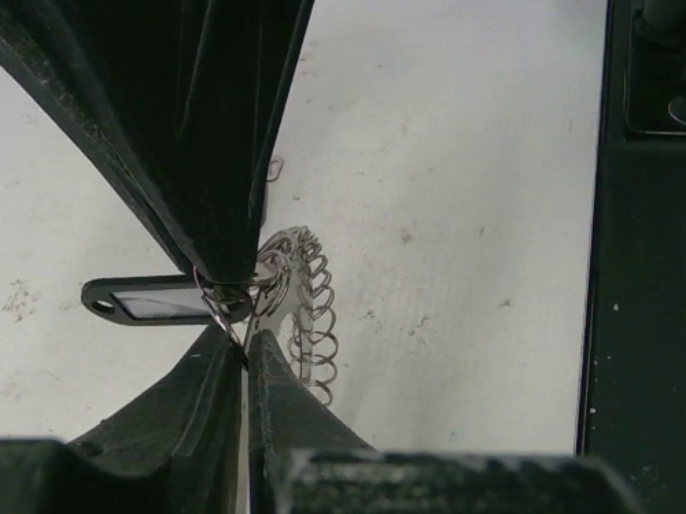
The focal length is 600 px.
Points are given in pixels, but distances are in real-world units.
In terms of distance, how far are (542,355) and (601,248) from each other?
0.240ft

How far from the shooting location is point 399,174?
396 millimetres

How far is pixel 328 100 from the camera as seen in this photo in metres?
0.452

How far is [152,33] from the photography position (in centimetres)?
11.3

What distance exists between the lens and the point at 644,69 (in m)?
0.402

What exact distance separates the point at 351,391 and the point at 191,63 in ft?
0.730

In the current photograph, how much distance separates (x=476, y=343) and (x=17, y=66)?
25.7 centimetres

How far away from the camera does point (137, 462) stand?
0.060 metres

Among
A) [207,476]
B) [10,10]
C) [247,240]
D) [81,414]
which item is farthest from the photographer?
[81,414]

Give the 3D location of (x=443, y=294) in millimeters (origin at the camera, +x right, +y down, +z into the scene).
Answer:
(54, 21, 337)

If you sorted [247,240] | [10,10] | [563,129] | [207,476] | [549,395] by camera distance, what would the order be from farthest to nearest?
[563,129], [549,395], [247,240], [10,10], [207,476]

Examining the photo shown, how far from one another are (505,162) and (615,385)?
15.4 centimetres

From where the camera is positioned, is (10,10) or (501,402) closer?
(10,10)

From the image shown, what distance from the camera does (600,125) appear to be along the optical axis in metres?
0.393

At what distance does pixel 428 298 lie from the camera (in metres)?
0.337

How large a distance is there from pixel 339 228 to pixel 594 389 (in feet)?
0.547

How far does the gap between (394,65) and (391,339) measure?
23.4cm

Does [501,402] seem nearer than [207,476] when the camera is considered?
No

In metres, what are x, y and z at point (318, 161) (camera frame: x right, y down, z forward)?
(-0.018, -0.066, 0.415)

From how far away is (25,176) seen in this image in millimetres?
466

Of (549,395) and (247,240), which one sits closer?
(247,240)

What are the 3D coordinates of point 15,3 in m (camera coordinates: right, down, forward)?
(-0.059, -0.046, 0.101)

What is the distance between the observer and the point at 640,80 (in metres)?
0.397
